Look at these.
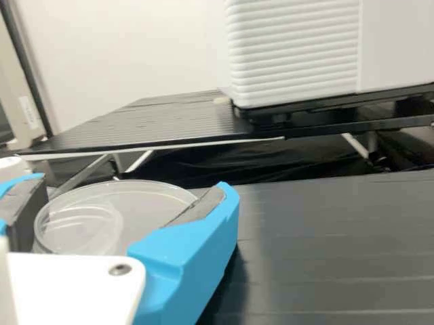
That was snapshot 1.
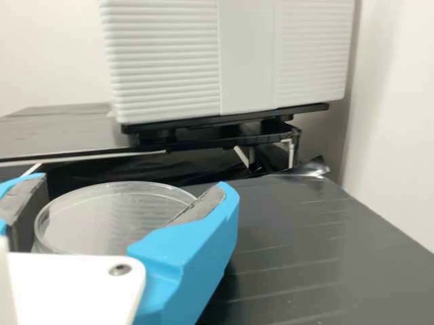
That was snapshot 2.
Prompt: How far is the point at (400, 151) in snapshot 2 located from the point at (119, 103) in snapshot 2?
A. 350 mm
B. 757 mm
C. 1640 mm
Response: A. 350 mm

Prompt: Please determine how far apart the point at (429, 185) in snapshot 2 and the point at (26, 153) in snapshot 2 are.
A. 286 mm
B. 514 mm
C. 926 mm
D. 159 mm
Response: B. 514 mm

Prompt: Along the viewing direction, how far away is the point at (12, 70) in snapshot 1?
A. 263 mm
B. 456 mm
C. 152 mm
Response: B. 456 mm

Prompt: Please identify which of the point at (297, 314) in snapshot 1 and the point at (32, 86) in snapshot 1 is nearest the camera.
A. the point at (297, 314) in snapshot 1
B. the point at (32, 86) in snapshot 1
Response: A. the point at (297, 314) in snapshot 1

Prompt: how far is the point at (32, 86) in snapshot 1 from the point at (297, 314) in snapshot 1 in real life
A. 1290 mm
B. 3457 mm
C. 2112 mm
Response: A. 1290 mm

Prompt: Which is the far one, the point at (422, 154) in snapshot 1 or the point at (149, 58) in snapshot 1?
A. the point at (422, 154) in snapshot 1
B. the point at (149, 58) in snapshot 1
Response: B. the point at (149, 58) in snapshot 1

